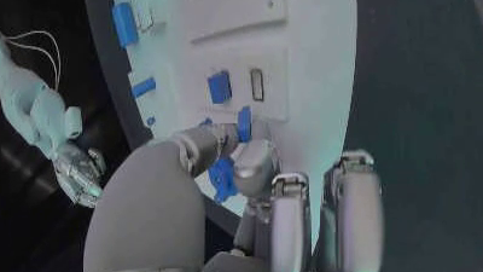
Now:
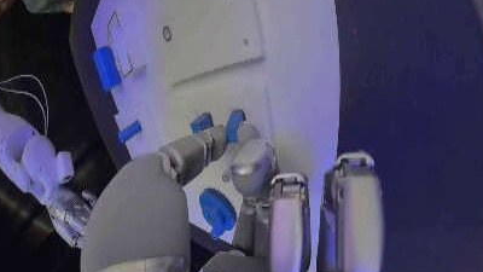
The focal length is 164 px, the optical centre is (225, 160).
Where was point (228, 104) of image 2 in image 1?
[247, 64]
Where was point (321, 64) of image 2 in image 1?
[341, 37]
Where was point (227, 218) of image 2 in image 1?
[233, 182]
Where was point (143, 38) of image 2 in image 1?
out of view
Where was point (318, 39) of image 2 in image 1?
[339, 12]
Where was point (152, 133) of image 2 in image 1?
[166, 91]
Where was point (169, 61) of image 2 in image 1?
[192, 17]
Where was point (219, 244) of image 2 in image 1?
[221, 213]
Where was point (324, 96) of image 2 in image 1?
[341, 67]
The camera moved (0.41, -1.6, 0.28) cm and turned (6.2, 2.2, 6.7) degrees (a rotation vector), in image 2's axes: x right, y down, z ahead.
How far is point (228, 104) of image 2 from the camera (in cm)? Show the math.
Match in image 1: (247, 64)
Lens distortion: too large to triangulate
Depth ≈ 13.9 cm
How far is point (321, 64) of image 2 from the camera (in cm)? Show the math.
Match in image 1: (341, 37)
Lens distortion: too large to triangulate
Depth ≈ 9.2 cm
